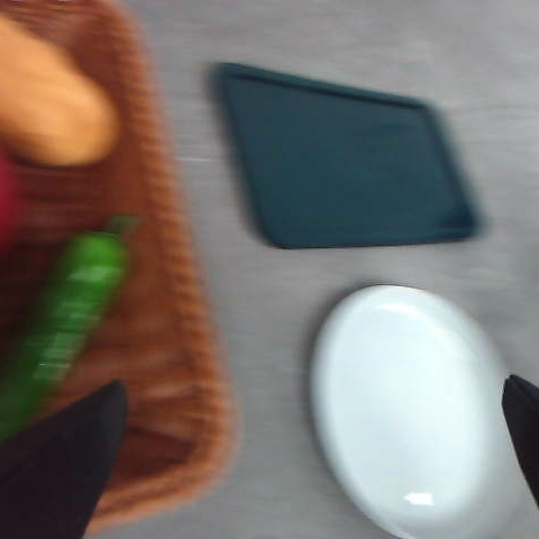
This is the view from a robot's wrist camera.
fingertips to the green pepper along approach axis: 148 millimeters.
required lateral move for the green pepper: Left.
